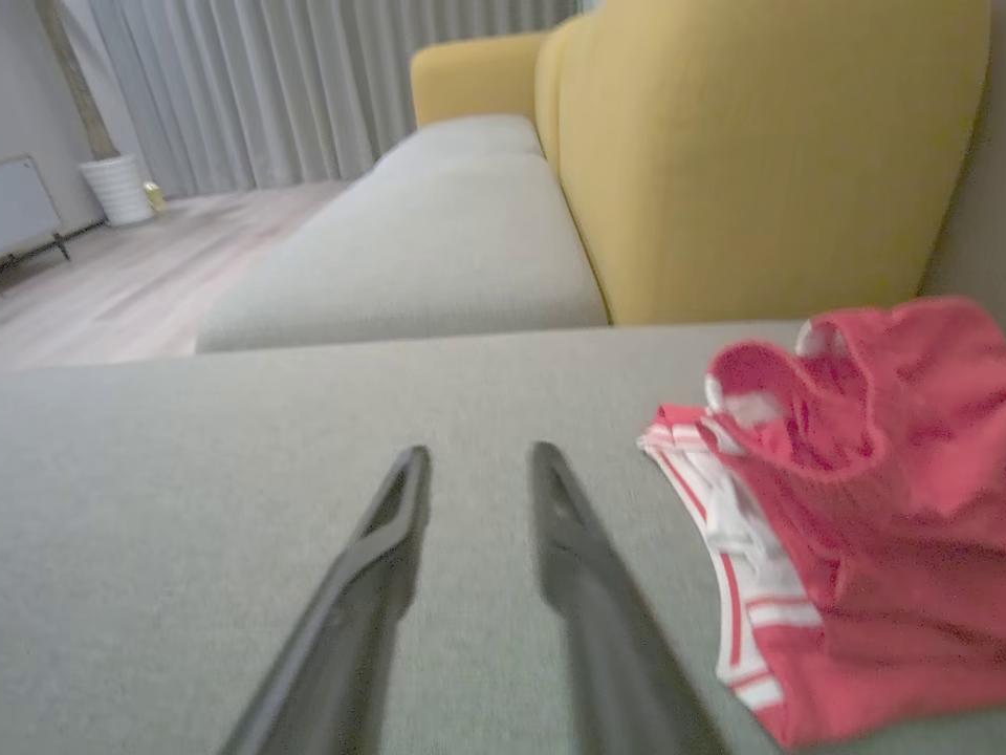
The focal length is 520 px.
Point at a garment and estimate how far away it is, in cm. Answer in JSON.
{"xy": [903, 525], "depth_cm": 17.4}
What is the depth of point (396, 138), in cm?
348.1
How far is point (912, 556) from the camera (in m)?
0.18
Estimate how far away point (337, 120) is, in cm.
342.1
